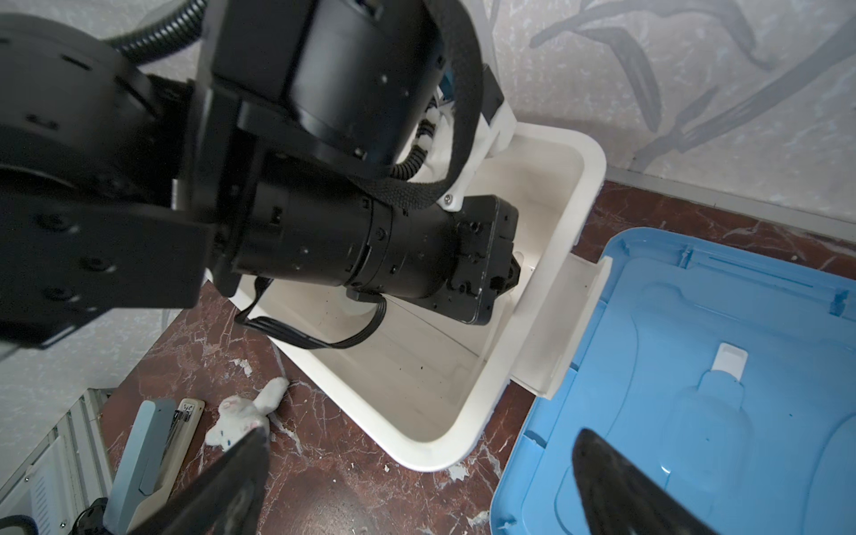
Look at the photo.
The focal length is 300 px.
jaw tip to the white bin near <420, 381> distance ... 10.5in
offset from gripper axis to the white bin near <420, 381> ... right: 0.3in and down: 7.1in
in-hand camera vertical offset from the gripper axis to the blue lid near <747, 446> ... down: 5.4in
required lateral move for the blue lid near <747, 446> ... right
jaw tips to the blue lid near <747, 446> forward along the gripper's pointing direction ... 3.5in
